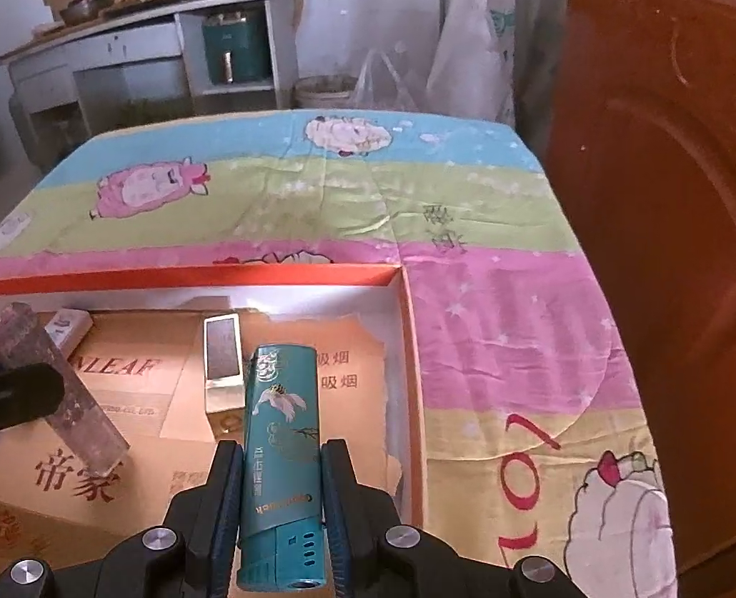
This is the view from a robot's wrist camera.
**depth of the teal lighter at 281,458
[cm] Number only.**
11.3

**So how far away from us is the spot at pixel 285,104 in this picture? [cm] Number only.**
151.8

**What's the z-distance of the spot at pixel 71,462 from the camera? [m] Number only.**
0.158

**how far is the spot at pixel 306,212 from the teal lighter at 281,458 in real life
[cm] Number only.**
22.9

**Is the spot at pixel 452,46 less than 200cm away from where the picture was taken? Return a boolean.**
True

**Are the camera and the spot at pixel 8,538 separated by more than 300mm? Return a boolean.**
False

